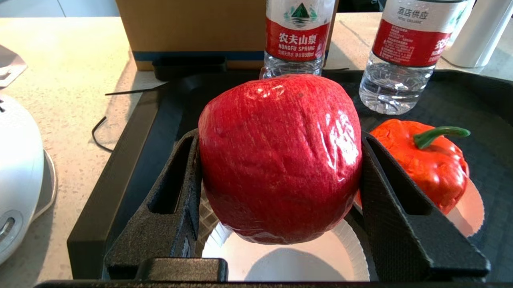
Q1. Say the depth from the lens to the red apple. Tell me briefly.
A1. 3.3 inches or so.

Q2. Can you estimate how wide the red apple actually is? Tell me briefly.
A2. Probably around 2.3 inches.

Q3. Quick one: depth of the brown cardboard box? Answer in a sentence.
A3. It's about 13.4 inches away.

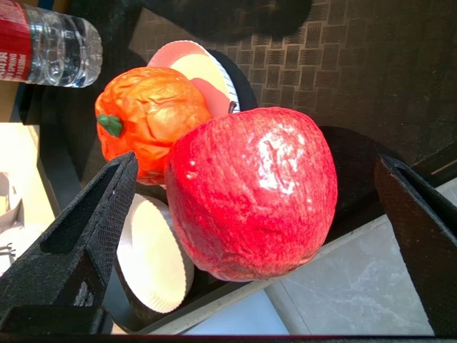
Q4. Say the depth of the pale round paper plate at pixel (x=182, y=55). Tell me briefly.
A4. 8.3 inches or so.

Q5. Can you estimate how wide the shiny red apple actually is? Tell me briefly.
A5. Probably around 2.8 inches.

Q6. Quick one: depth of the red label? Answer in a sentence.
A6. It's about 9.2 inches away.

